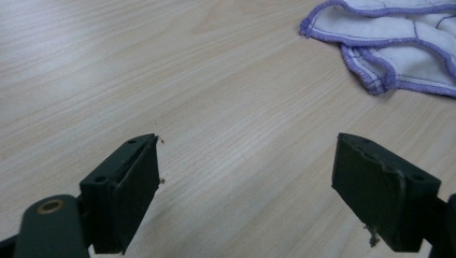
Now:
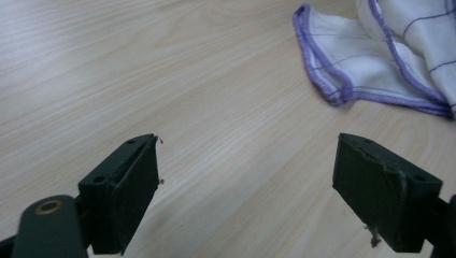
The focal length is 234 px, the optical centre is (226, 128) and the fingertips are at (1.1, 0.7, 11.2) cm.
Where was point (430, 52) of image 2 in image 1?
out of view
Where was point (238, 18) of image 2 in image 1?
[271, 6]
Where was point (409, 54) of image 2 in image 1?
[454, 44]
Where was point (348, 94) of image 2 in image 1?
[391, 82]
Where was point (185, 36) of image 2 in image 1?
[220, 22]
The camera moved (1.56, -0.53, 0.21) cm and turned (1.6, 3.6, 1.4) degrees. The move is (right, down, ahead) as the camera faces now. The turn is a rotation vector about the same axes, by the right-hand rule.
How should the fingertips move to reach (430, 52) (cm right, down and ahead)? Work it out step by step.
Same point in image 1: out of view, so can't triangulate
Depth by eye ≈ 20.6 cm
Right of the camera ≈ 18.2 cm
Down from the camera ≈ -6.8 cm
Offset = (right, down, depth) − fingertips = (18.2, -6.8, 20.6) − (1.1, 0.7, 11.2) = (17.1, -7.5, 9.4) cm
Is that point where the fingertips would close? no
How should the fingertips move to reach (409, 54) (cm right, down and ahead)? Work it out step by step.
Same point in image 1: (454, 44)
Lens distortion: small, but the shift is too small to rely on once the turn is undone
Depth by eye ≈ 22.0 cm
Right of the camera ≈ 17.4 cm
Down from the camera ≈ -7.1 cm
Offset = (right, down, depth) − fingertips = (17.4, -7.1, 22.0) − (1.1, 0.7, 11.2) = (16.3, -7.8, 10.8) cm
Is that point where the fingertips would close? no
